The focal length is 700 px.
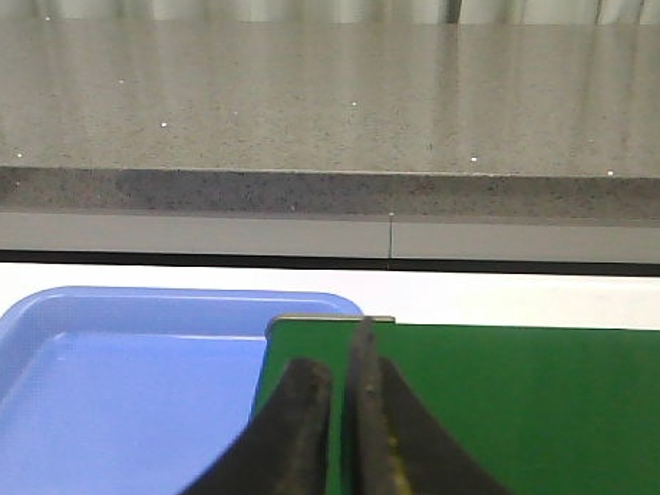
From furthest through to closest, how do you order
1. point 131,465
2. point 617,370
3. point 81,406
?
point 81,406 > point 131,465 > point 617,370

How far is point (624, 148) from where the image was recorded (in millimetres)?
631

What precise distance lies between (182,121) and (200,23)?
17.99 inches

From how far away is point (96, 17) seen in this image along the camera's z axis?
1135mm

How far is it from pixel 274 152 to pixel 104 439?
290 mm

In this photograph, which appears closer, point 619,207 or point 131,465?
point 131,465

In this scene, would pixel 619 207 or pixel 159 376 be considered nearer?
pixel 159 376

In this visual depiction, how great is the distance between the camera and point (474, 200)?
59.3 cm

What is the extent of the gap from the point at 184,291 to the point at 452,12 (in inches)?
30.20

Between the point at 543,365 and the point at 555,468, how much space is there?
0.254 ft

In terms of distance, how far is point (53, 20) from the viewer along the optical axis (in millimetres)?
1138

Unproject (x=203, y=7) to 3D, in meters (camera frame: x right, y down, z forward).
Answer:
(-0.203, -0.383, 1.129)

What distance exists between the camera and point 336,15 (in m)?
1.105

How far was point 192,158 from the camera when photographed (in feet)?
2.014

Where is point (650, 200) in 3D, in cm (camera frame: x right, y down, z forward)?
(26.5, -3.9, 58.0)

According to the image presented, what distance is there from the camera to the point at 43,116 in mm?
710

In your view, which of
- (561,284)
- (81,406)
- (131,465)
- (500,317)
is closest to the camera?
(131,465)

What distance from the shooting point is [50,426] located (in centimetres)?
45.3

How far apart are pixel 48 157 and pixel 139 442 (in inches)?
11.66

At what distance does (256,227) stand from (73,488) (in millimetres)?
276

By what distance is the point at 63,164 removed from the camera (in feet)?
1.977

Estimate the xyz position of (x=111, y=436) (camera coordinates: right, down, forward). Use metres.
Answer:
(-0.136, 0.118, 0.445)

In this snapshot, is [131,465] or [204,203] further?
[204,203]
